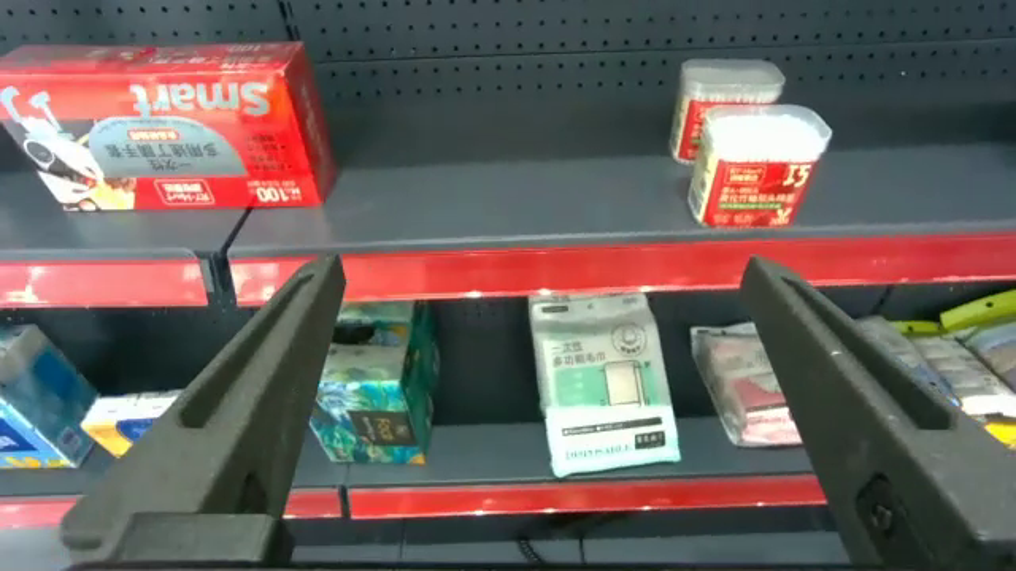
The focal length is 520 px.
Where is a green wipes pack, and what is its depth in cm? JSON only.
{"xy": [600, 373], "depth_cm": 71.3}
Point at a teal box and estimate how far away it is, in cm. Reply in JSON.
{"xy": [372, 413], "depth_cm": 61.6}
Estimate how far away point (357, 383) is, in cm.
57.8
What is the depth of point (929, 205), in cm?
42.1
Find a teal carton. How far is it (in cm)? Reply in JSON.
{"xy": [48, 395], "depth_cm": 65.1}
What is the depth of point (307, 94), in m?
0.435
